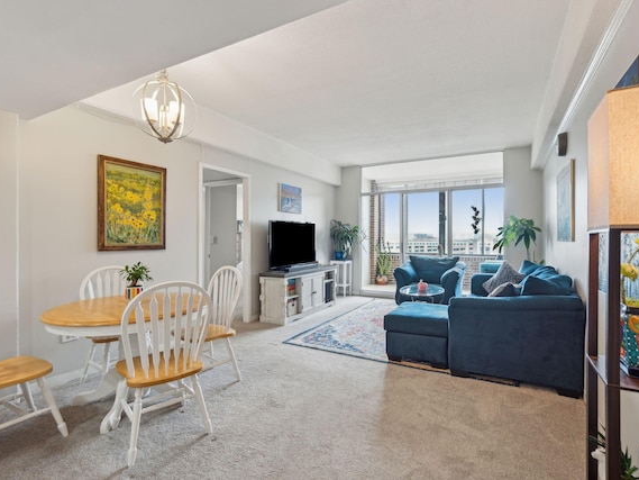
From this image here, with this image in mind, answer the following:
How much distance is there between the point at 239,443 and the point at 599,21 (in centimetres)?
301

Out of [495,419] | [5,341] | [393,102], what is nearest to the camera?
[495,419]

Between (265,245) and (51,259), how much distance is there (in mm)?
2713

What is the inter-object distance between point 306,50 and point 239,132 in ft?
6.66

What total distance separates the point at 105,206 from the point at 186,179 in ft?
3.24

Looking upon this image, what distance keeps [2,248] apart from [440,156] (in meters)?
5.95

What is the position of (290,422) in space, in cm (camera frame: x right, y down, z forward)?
(-18, 117, 221)

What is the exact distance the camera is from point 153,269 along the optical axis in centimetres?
365

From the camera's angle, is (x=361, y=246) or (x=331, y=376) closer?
(x=331, y=376)

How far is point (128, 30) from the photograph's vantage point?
63.0 inches

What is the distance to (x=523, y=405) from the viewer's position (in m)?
2.37

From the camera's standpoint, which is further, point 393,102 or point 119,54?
point 393,102

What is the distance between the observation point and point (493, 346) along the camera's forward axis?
8.95ft

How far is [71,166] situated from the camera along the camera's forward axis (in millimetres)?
2980

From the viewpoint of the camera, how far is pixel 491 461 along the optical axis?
179 cm

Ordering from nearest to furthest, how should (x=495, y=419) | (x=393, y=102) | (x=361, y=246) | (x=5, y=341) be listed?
1. (x=495, y=419)
2. (x=5, y=341)
3. (x=393, y=102)
4. (x=361, y=246)

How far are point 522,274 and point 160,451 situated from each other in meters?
3.91

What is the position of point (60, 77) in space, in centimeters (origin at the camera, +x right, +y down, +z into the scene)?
(-148, -93, 202)

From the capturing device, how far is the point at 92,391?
2.41 m

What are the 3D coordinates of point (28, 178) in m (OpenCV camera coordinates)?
(-2.25, -0.48, 2.73)

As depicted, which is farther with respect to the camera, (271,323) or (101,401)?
(271,323)

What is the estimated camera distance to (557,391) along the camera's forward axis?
255 centimetres

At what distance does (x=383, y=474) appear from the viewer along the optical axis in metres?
1.70
